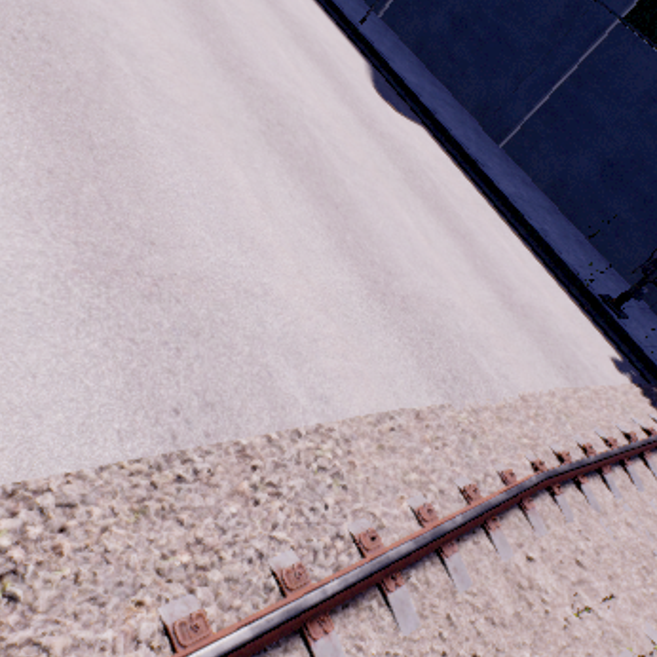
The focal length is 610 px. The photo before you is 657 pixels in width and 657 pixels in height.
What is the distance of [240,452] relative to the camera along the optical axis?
4.54 metres

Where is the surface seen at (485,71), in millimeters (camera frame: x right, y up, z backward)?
(5408, 8906, -20296)

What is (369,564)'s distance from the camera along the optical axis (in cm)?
415

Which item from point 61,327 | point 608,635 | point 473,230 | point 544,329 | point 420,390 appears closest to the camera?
point 61,327

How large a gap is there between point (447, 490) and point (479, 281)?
5.52 m

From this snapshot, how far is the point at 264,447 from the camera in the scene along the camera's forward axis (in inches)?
187

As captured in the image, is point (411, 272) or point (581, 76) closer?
point (411, 272)

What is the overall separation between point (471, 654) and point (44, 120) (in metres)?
5.91

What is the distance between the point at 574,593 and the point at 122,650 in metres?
4.45

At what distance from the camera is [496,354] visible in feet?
28.9

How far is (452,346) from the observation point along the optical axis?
8.08m

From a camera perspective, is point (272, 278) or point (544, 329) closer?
point (272, 278)

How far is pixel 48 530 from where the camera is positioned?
3.30 m

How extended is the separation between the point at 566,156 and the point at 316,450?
54.7 feet

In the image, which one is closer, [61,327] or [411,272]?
[61,327]

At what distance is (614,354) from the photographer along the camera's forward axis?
1260cm

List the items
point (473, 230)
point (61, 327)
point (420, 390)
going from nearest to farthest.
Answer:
point (61, 327), point (420, 390), point (473, 230)

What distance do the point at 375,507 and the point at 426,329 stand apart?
346 cm

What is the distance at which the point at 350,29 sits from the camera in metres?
18.5

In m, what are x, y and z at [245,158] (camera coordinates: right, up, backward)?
(-1.10, 2.29, -7.98)

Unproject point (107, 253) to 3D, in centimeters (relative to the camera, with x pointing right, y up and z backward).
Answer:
(-187, 65, -512)

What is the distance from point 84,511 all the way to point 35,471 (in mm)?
383

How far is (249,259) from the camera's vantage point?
6425 millimetres
